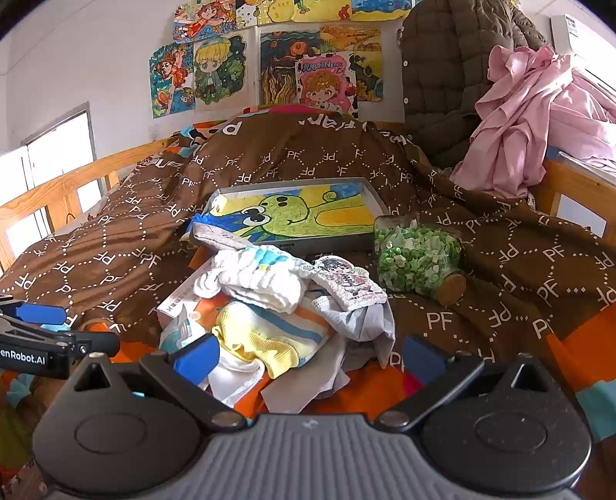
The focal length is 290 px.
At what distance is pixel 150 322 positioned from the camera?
1.067 feet

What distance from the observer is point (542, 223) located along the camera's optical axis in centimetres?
29.2

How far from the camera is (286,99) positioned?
3.565 feet

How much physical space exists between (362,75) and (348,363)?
46.73 inches

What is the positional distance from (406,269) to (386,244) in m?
0.049

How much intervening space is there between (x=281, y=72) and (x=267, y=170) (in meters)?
0.684

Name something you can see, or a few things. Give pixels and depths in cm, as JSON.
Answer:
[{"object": "grey tray", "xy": [339, 240], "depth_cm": 45.9}, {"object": "yellow striped garment", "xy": [270, 331], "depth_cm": 30.6}, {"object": "grey cloth", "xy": [366, 319], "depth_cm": 27.0}, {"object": "white folded cloth", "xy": [262, 281], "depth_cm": 31.2}]

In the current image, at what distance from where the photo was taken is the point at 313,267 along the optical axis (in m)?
0.336

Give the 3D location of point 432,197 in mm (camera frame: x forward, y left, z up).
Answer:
(564, -262, 150)

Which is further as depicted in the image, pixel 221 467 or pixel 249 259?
pixel 249 259

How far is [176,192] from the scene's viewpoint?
0.603 m

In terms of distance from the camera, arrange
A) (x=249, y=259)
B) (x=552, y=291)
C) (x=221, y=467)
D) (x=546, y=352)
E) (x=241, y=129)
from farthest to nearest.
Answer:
(x=241, y=129)
(x=249, y=259)
(x=552, y=291)
(x=546, y=352)
(x=221, y=467)

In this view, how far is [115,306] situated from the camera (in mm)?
351

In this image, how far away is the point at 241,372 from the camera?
0.789ft

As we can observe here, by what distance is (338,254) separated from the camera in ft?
1.537

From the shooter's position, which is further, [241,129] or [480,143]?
[241,129]

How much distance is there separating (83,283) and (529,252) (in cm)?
64.5

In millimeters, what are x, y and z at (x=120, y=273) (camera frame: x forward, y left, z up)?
(385, 306, -10)
